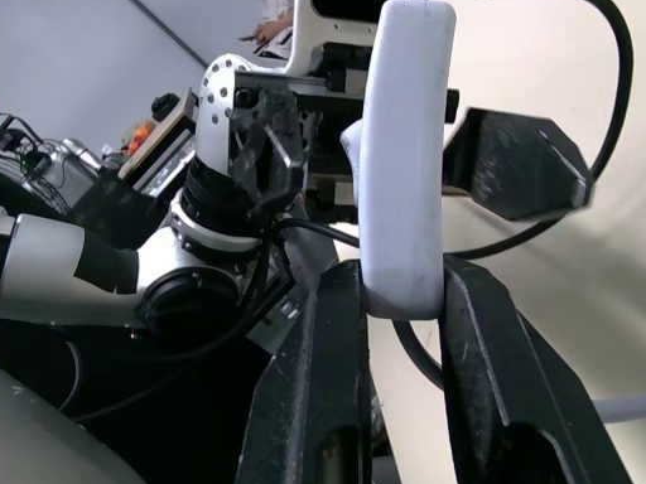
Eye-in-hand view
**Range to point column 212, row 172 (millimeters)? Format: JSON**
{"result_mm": 301}

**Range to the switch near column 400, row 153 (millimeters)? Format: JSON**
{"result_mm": 85}

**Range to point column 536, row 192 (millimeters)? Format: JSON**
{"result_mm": 117}

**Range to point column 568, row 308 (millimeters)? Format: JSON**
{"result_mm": 234}

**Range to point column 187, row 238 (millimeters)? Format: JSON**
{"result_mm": 323}

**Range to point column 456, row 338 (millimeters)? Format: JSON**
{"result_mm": 77}

